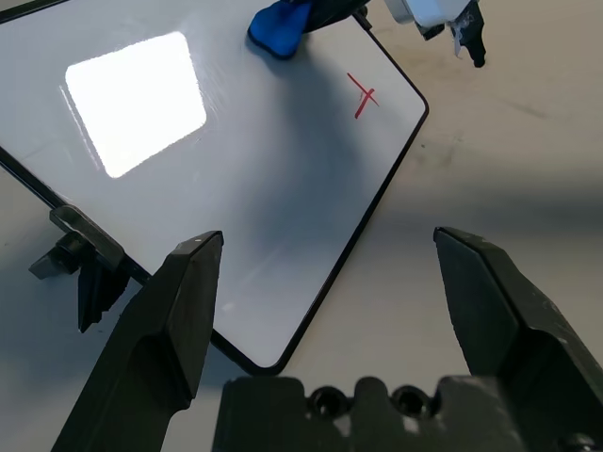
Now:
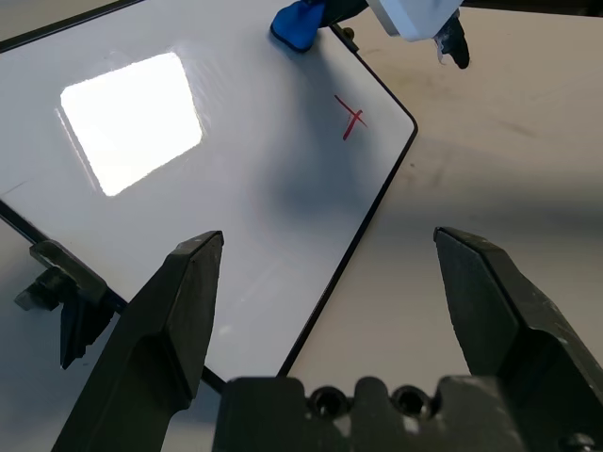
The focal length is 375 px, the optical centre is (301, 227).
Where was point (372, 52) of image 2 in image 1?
[384, 31]
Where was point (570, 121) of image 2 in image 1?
[583, 106]
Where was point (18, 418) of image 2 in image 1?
[35, 381]
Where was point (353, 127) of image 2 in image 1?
[365, 106]
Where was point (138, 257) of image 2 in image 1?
[152, 228]
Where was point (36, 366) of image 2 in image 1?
[50, 334]
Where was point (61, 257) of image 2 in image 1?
[80, 222]
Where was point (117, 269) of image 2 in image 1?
[131, 239]
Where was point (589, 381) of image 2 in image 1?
on the gripper
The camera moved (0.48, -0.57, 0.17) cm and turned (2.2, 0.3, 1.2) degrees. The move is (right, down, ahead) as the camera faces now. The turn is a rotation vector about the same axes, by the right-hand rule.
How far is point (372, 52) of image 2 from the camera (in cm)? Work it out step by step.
Match in image 1: (384, 31)
Lens distortion: small
With the camera's turn undone = (384, 31) rotated by (-2.2, -0.3, -1.2) degrees = (376, 48)
Shift in x = 376 - 372 = 4 px, too small to triangulate
Estimated depth ~ 51.4 cm
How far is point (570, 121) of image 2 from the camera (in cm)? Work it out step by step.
Match in image 1: (583, 106)
Lens distortion: small
With the camera's turn undone = (583, 106) rotated by (-2.2, -0.3, -1.2) degrees = (574, 116)
Shift in y = 116 - 121 = -5 px, too small to triangulate
Estimated depth ~ 35.9 cm
